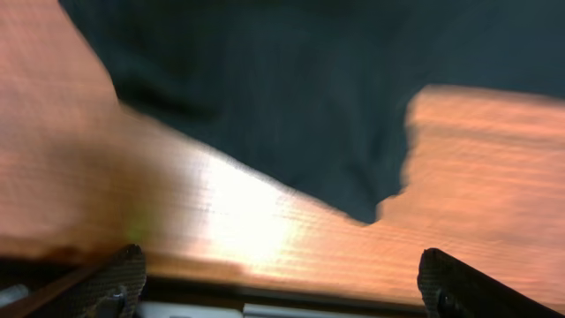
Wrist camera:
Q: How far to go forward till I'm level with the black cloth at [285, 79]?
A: Roughly 10.6 centimeters.
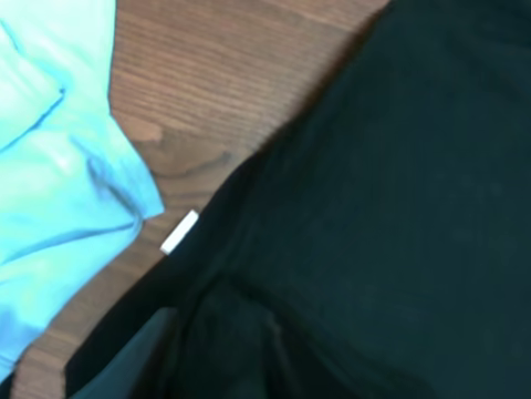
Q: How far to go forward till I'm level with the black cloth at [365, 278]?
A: Roughly 8.2 centimeters.
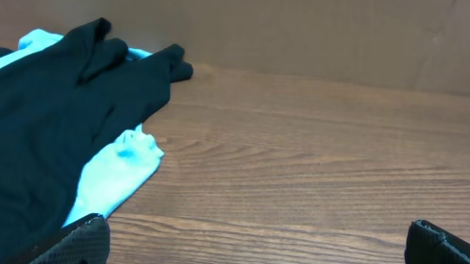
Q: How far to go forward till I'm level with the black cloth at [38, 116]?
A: Roughly 23.6 centimeters.
